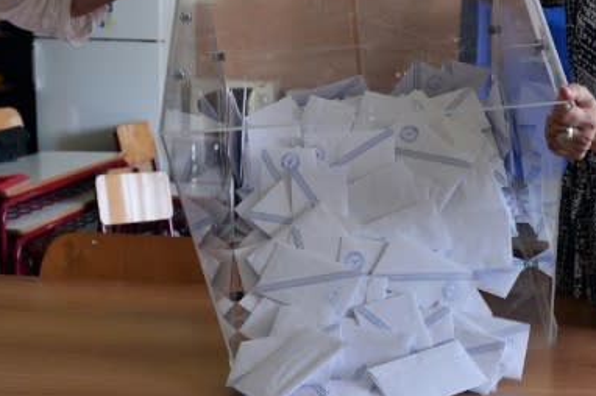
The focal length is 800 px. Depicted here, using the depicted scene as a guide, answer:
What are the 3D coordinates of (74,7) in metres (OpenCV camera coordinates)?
(-0.36, -0.30, 1.29)

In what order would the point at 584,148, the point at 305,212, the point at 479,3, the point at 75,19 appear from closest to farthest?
1. the point at 584,148
2. the point at 305,212
3. the point at 479,3
4. the point at 75,19

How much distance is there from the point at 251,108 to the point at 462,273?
332 millimetres

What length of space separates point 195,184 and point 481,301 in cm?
35

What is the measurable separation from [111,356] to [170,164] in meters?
0.31

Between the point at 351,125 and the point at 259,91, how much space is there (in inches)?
6.4

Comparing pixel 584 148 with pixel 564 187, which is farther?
pixel 564 187

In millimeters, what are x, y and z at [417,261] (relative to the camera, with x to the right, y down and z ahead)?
(132, 69, 880)

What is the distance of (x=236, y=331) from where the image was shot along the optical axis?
899 millimetres

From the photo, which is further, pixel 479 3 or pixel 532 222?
pixel 479 3

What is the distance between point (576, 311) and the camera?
108 centimetres

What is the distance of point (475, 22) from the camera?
3.57 ft

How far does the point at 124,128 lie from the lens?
13.2 feet

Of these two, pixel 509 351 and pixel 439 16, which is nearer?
pixel 509 351

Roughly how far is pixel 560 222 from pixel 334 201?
36 centimetres

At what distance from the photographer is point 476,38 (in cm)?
107

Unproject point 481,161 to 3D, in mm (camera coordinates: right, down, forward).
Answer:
(208, -42, 899)

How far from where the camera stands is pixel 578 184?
41.1 inches

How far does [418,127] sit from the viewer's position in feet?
3.05

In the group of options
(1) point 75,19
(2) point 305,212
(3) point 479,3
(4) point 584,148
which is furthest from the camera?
(1) point 75,19

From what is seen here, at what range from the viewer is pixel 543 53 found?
0.83m

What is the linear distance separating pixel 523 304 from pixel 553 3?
54 cm

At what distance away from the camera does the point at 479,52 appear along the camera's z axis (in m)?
1.04
